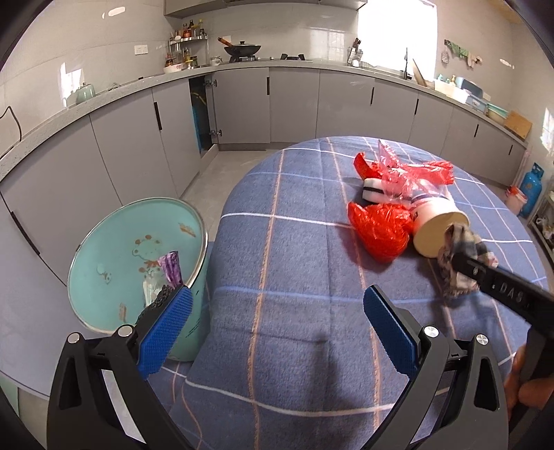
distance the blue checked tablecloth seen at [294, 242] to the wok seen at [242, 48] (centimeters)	185.9
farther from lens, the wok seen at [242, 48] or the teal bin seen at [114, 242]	wok
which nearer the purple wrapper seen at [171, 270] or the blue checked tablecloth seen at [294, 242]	blue checked tablecloth
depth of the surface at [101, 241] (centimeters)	26.1
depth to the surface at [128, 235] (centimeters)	30.6
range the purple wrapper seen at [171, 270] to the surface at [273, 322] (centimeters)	26.3
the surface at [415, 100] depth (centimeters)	127.5
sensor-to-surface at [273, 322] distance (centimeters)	14.6
